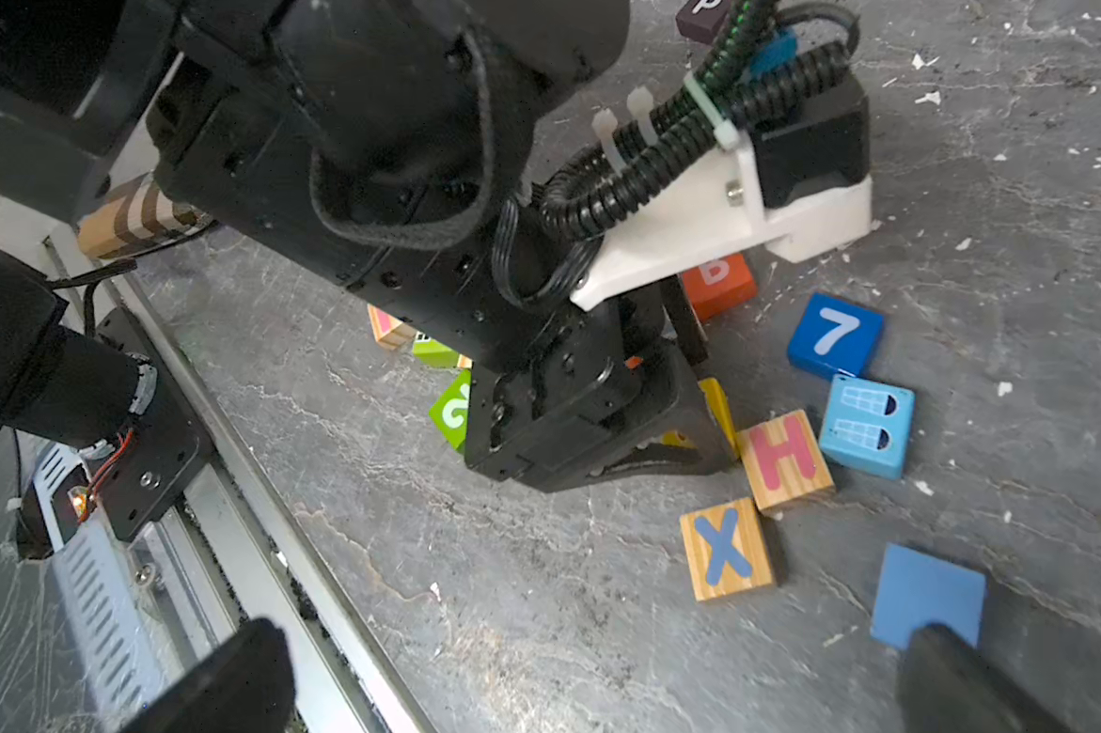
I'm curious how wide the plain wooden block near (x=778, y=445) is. 0.029 meters
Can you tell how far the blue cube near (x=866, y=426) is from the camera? 0.235 meters
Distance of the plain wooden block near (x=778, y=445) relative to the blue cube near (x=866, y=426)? 0.033 meters
